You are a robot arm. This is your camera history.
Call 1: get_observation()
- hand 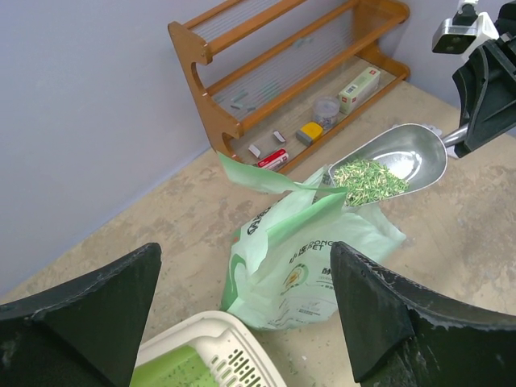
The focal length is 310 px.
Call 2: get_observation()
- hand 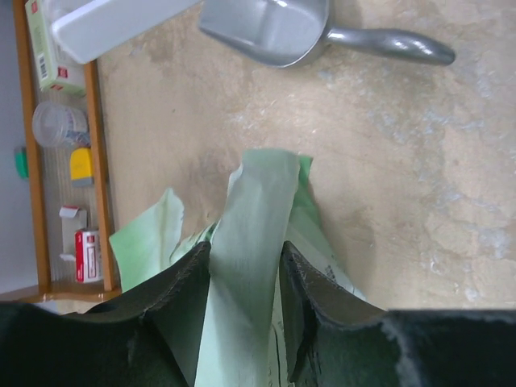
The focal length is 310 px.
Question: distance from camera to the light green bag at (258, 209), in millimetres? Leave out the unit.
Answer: 135

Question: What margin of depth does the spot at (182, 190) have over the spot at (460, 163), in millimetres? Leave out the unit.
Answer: 136

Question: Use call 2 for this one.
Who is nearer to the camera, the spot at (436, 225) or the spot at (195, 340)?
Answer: spot at (195, 340)

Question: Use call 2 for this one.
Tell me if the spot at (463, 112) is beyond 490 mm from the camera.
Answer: no

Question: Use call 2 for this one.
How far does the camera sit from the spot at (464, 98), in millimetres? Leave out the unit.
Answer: 237

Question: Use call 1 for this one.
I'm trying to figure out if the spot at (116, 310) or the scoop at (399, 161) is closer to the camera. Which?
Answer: spot at (116, 310)

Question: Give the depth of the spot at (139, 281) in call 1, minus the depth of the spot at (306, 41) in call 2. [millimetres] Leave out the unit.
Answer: -171

